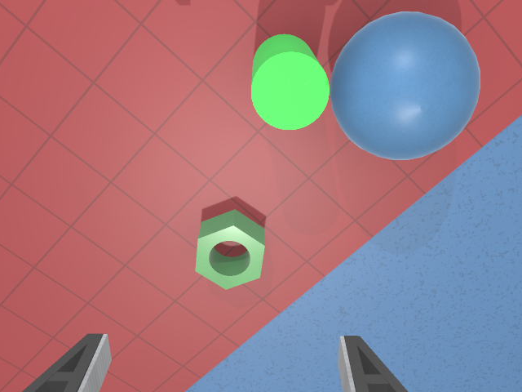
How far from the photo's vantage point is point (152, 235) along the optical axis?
0.29 metres

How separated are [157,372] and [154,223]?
0.12 meters

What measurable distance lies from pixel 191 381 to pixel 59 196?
0.16m

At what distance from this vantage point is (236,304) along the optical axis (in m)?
0.32

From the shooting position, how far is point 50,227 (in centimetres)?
29.0

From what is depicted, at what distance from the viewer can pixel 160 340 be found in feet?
1.08

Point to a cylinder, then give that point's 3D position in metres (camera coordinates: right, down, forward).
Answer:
(288, 83), at (0.011, -0.046, 0.197)

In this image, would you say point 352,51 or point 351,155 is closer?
point 352,51

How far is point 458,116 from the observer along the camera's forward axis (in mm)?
198

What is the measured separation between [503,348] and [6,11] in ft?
1.22

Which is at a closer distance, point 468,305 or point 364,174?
point 364,174

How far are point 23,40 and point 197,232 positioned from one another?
0.457 ft

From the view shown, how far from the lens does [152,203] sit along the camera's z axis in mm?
284

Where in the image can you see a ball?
[404, 85]

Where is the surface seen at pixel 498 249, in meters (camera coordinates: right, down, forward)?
(0.150, 0.033, 0.300)

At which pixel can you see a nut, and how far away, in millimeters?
[227,265], 291 millimeters

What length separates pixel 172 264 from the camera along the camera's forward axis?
30.3cm

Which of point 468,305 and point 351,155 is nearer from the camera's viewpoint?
point 351,155

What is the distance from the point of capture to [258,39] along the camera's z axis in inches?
9.59

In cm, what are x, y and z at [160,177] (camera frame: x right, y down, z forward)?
(-5.8, -1.1, 27.7)
